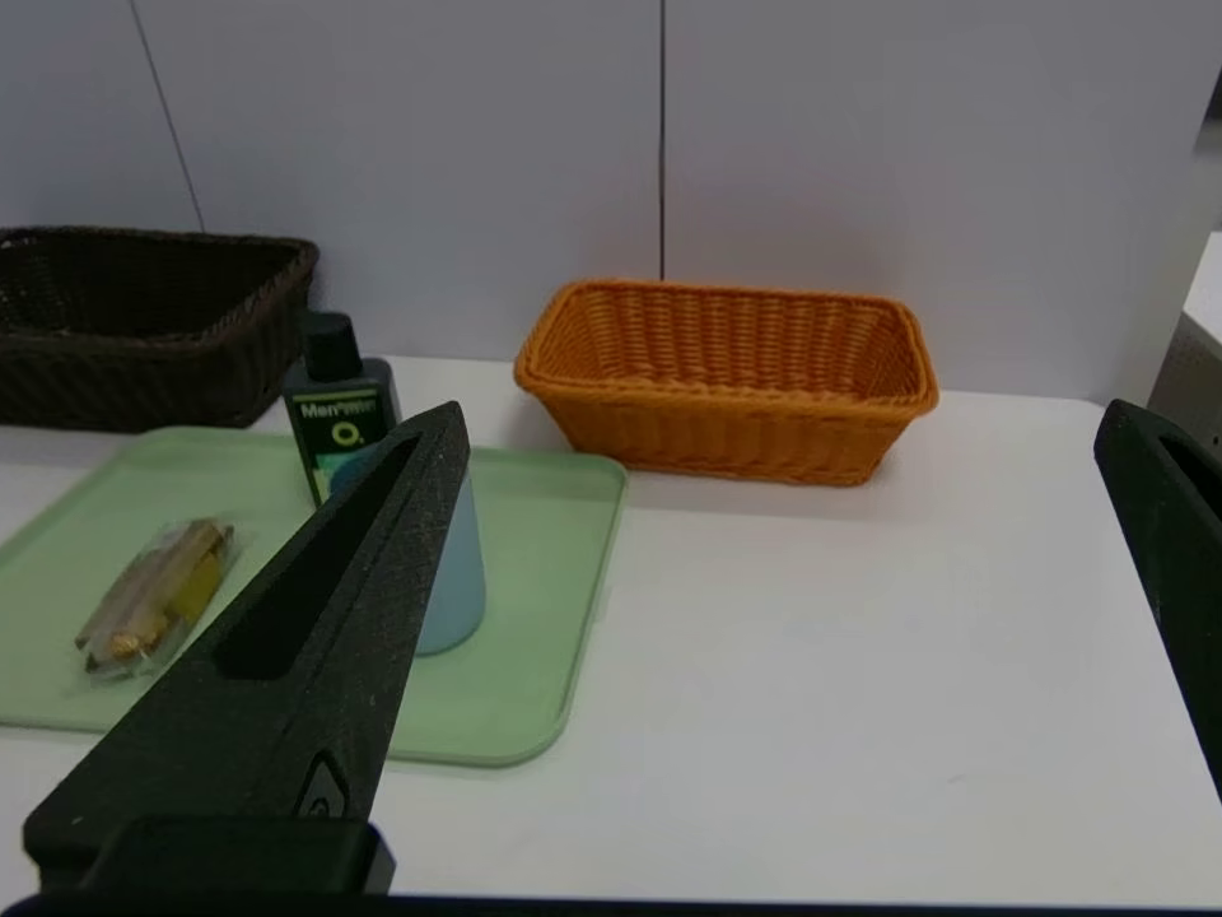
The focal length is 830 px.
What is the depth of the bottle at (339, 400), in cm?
50.0
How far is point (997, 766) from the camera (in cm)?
41.5
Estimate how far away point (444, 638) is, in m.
0.451
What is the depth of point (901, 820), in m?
0.387
